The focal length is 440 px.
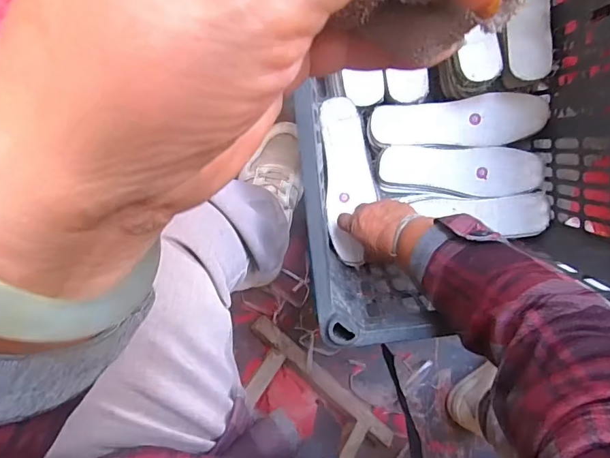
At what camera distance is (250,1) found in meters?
0.067

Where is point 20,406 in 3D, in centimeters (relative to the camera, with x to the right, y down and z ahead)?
(-8.4, 5.2, 13.9)

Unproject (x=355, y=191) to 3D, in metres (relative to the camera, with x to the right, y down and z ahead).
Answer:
(0.070, -0.052, 0.598)

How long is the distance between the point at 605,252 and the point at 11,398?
540 millimetres

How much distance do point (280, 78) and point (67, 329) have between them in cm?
8.3

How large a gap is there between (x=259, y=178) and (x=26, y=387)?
48.1 centimetres

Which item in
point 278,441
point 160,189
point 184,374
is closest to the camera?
point 160,189

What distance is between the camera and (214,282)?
0.985 feet

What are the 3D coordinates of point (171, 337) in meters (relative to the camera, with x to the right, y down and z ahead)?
(-0.074, 0.060, 0.254)

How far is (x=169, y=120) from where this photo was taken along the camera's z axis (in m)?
0.080

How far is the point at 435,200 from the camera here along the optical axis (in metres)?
0.601

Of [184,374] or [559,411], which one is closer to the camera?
[559,411]

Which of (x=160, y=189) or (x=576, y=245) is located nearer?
(x=160, y=189)

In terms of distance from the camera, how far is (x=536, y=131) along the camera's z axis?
1.897 feet

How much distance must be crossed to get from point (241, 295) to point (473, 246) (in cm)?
41.0

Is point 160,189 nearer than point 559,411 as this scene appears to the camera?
Yes

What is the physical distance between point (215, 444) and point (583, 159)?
1.632 ft

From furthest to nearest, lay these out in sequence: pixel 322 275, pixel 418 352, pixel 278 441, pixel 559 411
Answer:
pixel 418 352 → pixel 322 275 → pixel 278 441 → pixel 559 411

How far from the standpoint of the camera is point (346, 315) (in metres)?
0.406

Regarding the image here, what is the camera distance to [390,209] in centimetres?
50.8

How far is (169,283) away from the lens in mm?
245

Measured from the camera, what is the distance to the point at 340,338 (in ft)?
1.305

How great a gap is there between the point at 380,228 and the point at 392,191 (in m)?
0.135
